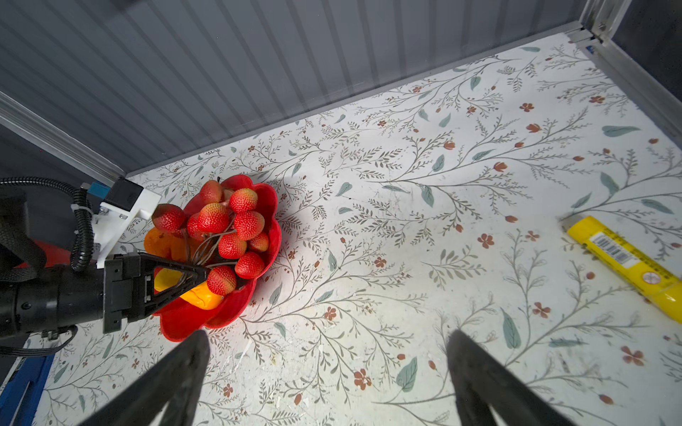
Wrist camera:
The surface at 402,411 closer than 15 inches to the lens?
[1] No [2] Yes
2
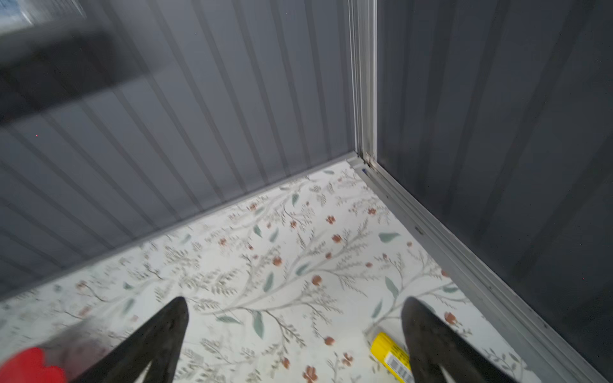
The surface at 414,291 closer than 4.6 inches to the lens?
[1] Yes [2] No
2
